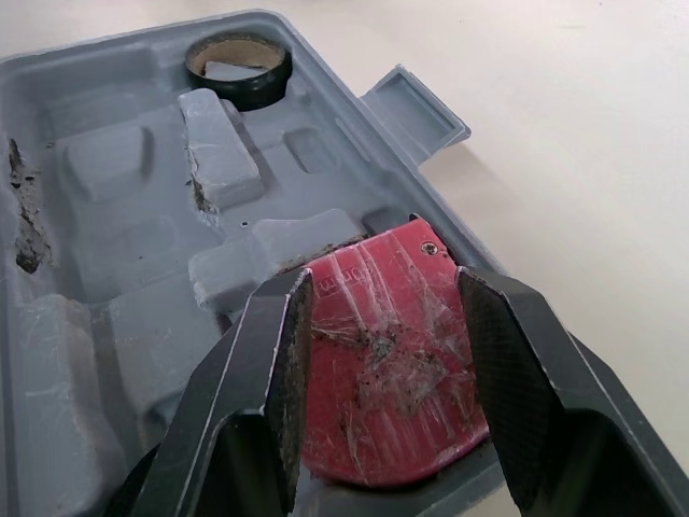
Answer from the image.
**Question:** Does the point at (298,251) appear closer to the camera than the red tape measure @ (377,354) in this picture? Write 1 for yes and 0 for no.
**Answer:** 0

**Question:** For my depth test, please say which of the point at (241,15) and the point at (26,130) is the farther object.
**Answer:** point at (241,15)

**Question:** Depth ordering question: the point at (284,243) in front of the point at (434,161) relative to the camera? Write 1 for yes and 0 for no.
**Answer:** 1

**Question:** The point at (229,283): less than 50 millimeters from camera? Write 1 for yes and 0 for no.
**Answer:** 0

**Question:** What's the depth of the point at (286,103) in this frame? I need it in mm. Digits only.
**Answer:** 160

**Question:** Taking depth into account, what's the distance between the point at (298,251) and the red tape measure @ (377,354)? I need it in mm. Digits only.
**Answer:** 37

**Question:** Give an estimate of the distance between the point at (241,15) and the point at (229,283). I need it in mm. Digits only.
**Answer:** 115

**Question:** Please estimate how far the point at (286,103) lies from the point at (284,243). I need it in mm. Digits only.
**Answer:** 72

